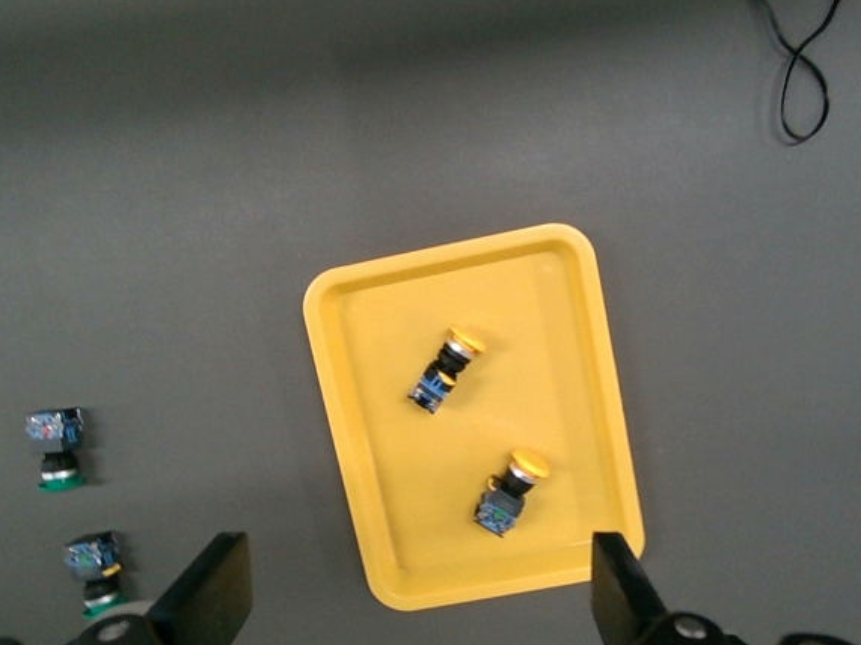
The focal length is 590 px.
please estimate depth for the yellow tray at (522, 288) 544 millimeters
Quick check: width of the yellow tray at (522, 288)? 264 millimeters
